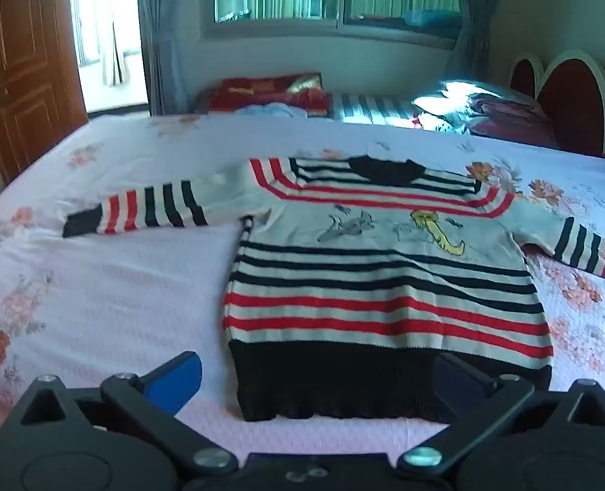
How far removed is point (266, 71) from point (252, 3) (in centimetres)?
52.7

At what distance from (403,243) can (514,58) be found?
2.17m

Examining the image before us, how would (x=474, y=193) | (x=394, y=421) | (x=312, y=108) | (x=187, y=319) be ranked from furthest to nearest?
1. (x=312, y=108)
2. (x=474, y=193)
3. (x=187, y=319)
4. (x=394, y=421)

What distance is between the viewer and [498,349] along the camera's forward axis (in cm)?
37.2

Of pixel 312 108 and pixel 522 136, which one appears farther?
pixel 312 108

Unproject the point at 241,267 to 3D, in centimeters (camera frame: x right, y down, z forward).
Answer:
(-8.3, 2.9, 47.9)

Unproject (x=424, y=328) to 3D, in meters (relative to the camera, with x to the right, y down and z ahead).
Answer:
(0.141, 0.095, 0.389)

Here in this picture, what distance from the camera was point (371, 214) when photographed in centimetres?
58.8

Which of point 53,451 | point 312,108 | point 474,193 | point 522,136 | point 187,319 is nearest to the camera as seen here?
point 53,451

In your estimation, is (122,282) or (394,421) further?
(122,282)

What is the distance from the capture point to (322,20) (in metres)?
1.92

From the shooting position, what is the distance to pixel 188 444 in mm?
62

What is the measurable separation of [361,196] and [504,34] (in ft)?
6.78

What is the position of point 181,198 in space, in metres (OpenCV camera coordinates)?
(-0.217, -0.087, 0.616)

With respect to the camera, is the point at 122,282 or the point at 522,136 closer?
the point at 122,282

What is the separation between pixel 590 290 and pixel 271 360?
52.4cm

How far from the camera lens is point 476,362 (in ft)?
1.18

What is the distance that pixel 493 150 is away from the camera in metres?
0.84

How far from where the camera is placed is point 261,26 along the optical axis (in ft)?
6.35

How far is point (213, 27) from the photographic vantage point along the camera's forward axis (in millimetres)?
1942

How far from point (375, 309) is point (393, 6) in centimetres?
239.3

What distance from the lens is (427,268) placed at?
1.592 feet

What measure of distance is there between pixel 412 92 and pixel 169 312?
7.195ft
